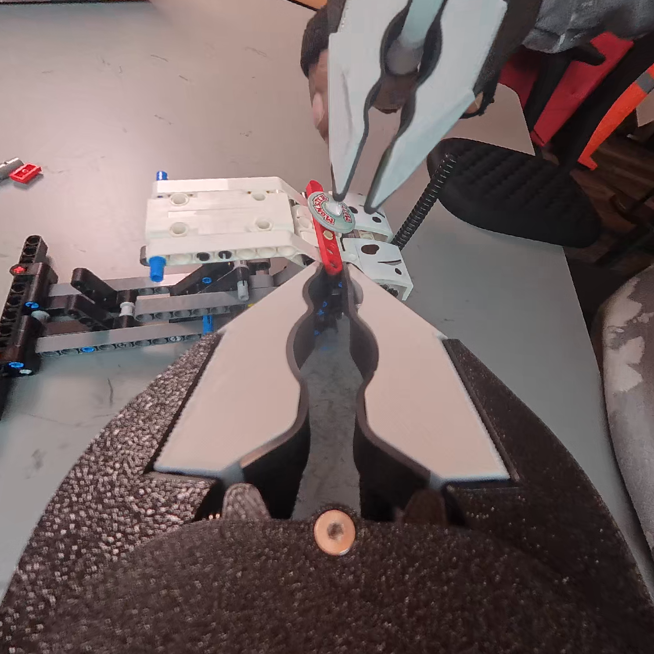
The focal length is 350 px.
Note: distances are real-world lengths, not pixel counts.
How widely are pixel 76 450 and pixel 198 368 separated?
117mm

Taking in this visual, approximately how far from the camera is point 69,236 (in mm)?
213

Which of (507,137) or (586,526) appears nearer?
(586,526)

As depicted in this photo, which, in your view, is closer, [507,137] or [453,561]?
[453,561]

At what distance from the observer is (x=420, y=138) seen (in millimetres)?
143

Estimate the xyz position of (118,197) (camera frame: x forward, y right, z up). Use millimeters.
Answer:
(237, -142, 90)

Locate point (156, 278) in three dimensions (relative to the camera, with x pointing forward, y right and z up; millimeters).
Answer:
(127, -61, 18)

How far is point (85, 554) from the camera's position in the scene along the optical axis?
5.6 centimetres

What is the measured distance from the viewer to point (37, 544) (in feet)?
0.194

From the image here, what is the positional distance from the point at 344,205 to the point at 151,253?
0.277 feet

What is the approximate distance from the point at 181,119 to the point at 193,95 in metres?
0.043

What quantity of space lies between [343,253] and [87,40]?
374 mm

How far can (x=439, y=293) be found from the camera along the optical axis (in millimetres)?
264

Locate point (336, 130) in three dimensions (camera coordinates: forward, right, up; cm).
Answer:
(14.4, 0.4, 8.5)

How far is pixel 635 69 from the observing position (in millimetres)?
747

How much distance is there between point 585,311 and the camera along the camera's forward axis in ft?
1.157

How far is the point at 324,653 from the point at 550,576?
31mm

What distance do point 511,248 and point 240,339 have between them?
30.1 cm

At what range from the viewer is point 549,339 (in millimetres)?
267

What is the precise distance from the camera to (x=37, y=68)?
28.3 cm
